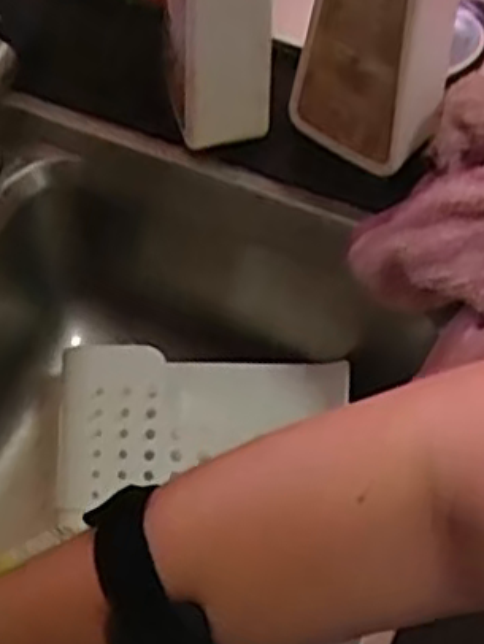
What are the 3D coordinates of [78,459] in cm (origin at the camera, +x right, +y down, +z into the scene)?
(-11.4, 9.5, 66.8)

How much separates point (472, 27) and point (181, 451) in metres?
1.356

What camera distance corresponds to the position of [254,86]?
0.634 metres

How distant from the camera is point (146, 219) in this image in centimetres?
68.9

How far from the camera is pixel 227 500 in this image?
0.986ft

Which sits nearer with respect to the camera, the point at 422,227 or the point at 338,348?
the point at 422,227

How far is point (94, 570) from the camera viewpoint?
31.9 centimetres

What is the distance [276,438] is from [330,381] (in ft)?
1.308

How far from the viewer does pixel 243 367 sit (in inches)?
28.23

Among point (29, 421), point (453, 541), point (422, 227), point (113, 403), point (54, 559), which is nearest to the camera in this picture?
point (453, 541)

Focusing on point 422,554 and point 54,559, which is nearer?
point 422,554

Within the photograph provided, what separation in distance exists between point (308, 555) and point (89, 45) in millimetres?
538

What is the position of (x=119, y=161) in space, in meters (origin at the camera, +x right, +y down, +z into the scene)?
(-0.083, -0.107, 0.671)

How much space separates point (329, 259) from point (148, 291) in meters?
0.154

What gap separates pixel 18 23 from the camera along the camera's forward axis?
0.744m

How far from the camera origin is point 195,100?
2.100ft

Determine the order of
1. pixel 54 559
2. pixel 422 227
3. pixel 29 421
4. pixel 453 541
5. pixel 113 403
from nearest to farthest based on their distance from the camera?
1. pixel 453 541
2. pixel 54 559
3. pixel 422 227
4. pixel 113 403
5. pixel 29 421

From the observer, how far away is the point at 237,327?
2.443 ft

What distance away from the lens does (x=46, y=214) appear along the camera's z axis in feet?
2.321

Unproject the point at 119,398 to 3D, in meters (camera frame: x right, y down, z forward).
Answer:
(-0.084, 0.053, 0.667)

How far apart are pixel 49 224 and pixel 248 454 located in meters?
0.443

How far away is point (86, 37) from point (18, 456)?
0.312 m

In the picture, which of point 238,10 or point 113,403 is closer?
point 238,10
